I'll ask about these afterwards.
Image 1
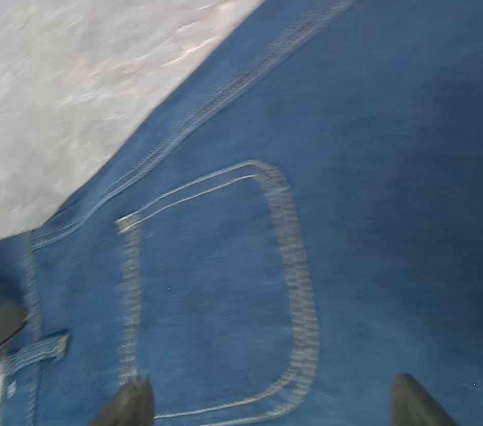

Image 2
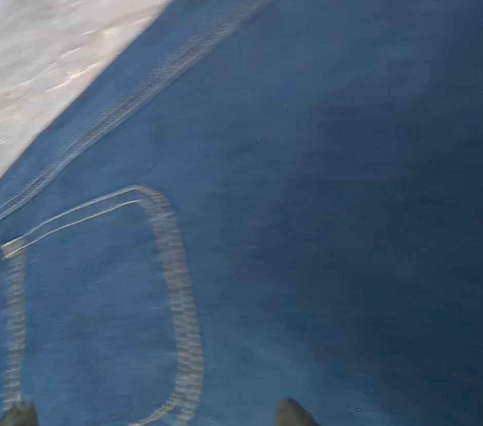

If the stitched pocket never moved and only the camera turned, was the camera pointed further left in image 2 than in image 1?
No.

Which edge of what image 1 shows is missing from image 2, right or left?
Left.

